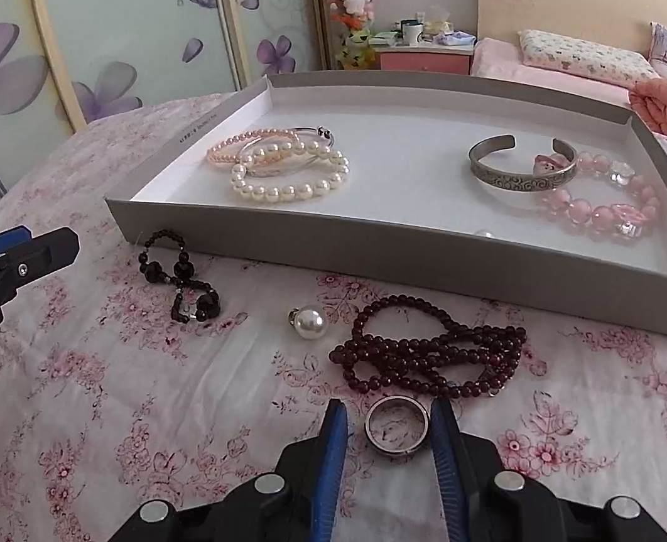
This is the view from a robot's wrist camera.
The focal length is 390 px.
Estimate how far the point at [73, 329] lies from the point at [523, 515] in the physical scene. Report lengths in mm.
225 mm
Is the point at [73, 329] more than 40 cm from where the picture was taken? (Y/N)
N
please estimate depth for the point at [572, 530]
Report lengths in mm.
54 mm
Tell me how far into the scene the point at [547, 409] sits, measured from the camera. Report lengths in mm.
113 mm
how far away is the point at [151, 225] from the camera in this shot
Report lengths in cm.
20.1 cm
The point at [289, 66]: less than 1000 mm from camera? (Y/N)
N
